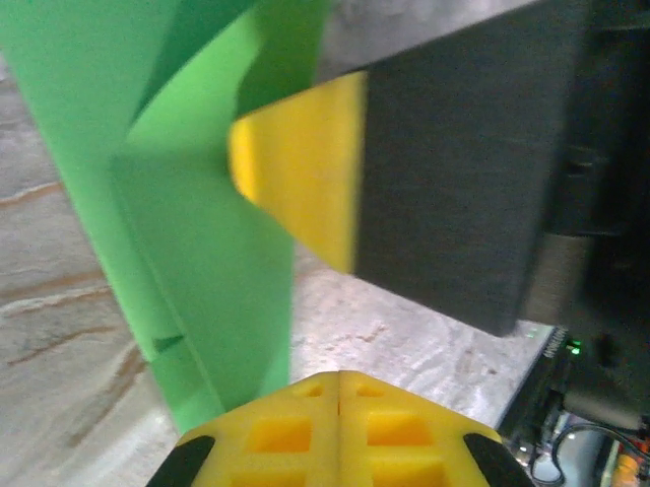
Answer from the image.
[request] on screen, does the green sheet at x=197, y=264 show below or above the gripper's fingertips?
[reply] Above.
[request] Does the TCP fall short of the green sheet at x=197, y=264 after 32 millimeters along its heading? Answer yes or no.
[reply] No.
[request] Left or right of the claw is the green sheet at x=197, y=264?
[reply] Left.
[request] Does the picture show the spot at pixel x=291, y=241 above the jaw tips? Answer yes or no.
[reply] Yes.
